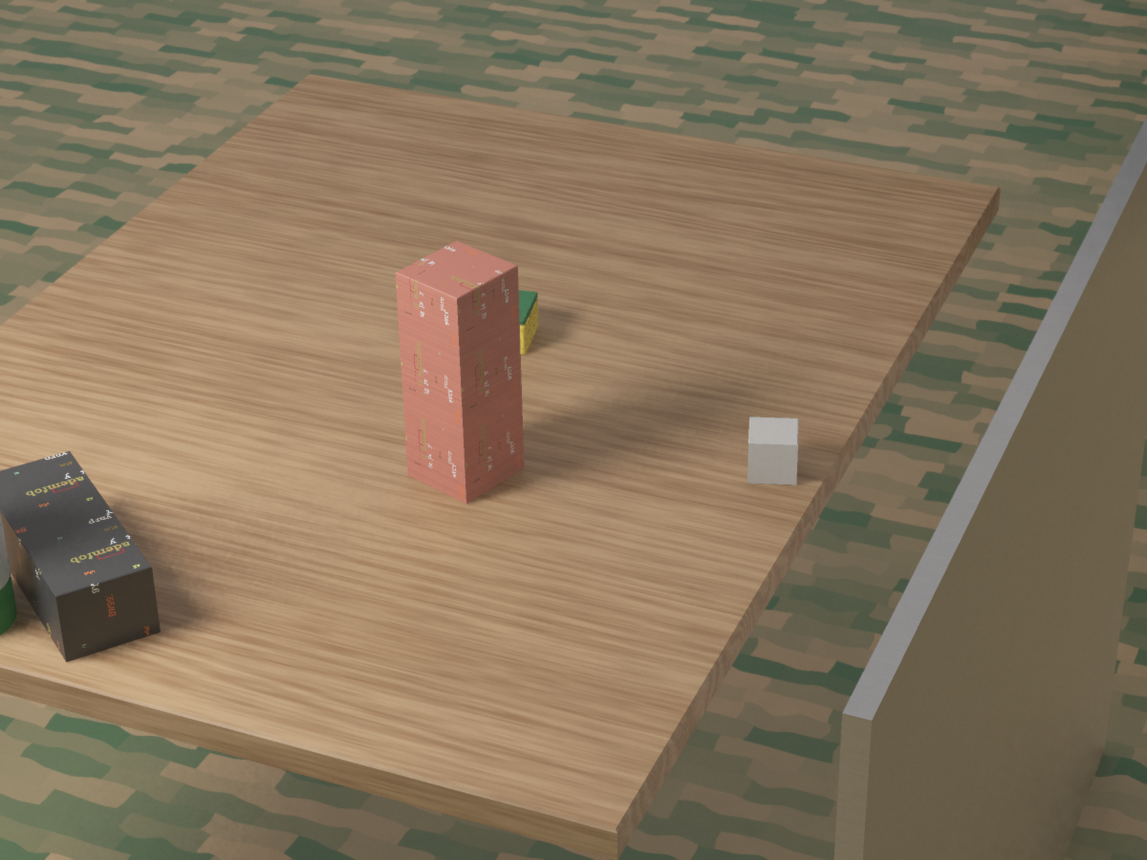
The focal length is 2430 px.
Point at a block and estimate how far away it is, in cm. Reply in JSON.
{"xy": [772, 451], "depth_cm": 208.8}
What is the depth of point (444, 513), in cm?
207.6
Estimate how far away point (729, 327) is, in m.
2.34
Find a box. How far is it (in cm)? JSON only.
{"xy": [75, 558], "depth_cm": 191.5}
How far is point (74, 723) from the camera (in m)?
2.98
